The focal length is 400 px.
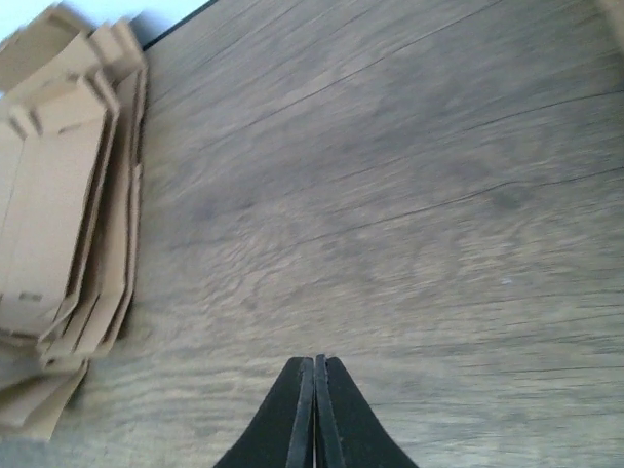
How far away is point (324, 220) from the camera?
0.932 ft

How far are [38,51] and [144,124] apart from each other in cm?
18.1

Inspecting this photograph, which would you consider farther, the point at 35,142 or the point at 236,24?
the point at 35,142

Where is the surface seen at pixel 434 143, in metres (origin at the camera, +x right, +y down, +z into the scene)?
(0.079, -0.058, 0.258)

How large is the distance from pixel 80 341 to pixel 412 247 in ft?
0.980

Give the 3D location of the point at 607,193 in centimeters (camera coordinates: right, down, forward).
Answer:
(15.1, -2.1, 20.4)

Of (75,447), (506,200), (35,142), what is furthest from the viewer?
(35,142)

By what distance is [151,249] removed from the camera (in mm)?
368

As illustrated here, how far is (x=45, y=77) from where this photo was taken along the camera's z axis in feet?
1.562

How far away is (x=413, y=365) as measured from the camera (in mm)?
229

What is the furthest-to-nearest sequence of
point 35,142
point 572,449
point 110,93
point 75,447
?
point 35,142
point 110,93
point 75,447
point 572,449

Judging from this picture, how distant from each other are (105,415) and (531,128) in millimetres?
394

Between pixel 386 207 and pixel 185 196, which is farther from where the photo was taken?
pixel 185 196

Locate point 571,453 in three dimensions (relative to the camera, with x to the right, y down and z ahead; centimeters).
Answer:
(12.0, 10.2, 18.5)

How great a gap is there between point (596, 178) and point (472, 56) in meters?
0.109

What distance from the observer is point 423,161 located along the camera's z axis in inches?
10.17

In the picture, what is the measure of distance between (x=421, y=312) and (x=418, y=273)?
0.076ft

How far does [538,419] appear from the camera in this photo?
0.194 m

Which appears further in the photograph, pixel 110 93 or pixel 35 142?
pixel 35 142

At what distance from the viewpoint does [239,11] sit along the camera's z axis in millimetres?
394

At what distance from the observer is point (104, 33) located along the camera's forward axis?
1.453 ft

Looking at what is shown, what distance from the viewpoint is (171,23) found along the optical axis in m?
0.468

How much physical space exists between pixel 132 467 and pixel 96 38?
440mm
